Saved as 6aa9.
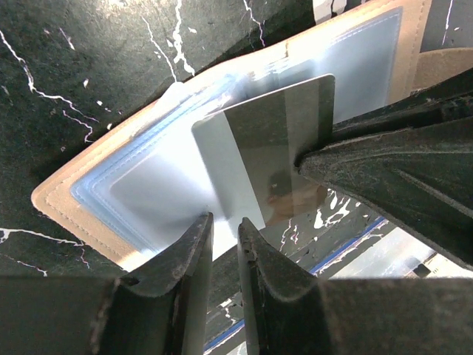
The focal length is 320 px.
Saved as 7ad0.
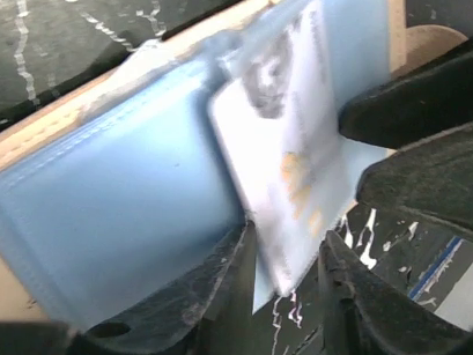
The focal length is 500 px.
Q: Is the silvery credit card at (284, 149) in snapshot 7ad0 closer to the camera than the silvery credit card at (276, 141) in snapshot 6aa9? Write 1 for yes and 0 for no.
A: 0
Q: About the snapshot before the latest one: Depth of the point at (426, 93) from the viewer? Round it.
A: 12 cm
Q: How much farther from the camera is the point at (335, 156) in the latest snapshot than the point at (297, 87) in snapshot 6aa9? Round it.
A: 6 cm
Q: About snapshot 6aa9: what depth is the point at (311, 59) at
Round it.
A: 12 cm
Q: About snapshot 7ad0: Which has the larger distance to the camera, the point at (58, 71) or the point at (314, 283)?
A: the point at (314, 283)
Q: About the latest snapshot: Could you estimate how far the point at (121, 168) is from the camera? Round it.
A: 12 cm
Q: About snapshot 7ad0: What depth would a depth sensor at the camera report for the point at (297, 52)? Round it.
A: 14 cm
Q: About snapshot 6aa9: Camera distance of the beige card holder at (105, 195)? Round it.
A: 11 cm
